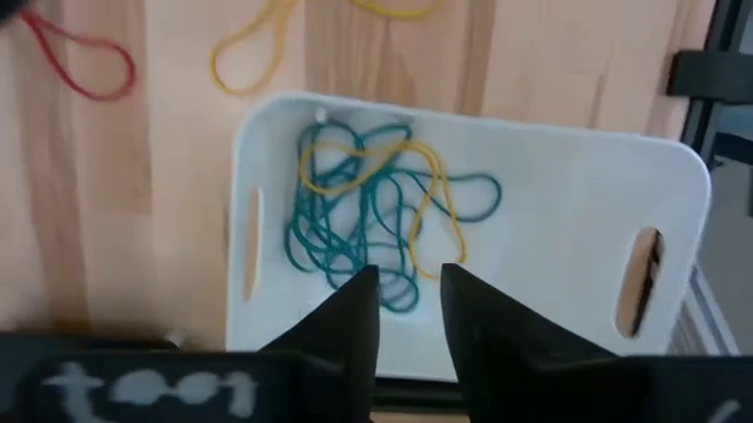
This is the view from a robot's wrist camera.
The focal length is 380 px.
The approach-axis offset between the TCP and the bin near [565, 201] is 131 mm.
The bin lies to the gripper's right.
